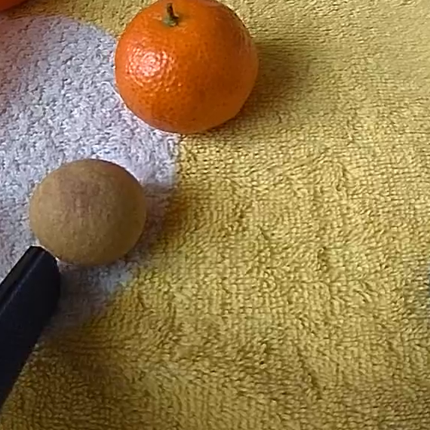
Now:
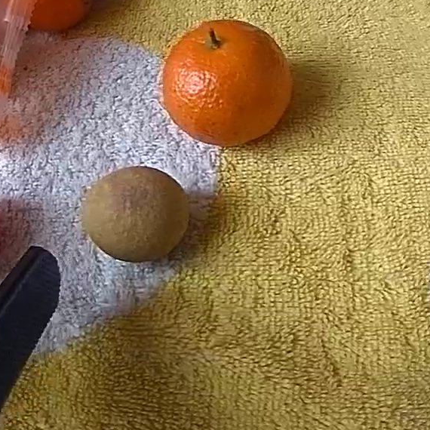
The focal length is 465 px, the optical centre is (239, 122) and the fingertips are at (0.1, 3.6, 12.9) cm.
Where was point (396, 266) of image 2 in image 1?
[376, 266]
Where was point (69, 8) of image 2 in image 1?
out of view
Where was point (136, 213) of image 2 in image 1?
[87, 213]
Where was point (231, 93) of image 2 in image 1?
[191, 75]
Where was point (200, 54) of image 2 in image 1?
[157, 32]
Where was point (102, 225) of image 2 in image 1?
[50, 227]
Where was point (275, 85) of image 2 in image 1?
[239, 66]
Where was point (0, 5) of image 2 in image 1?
out of view
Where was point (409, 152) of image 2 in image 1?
[385, 139]
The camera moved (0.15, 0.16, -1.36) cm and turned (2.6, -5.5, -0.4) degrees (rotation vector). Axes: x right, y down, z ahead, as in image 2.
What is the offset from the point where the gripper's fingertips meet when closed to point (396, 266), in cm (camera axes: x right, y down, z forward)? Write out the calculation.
Same point in image 1: (376, 266)
Lens distortion: too large to triangulate
Depth ≈ 11.8 cm
Right of the camera ≈ 4.3 cm
Down from the camera ≈ 4.0 cm
From the fingertips = (right, down, depth) - fingertips = (4.3, 4.0, 11.8) - (0.1, 3.6, 12.9) = (4.2, 0.4, -1.1) cm
Between the fingers? maybe
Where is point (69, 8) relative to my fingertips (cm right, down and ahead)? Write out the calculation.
Same point in image 1: out of view, so can't triangulate
Depth ≈ 18.7 cm
Right of the camera ≈ -7.4 cm
Down from the camera ≈ -4.9 cm
From the fingertips = (right, down, depth) - fingertips = (-7.4, -4.9, 18.7) - (0.1, 3.6, 12.9) = (-7.5, -8.5, 5.8) cm
Between the fingers? no
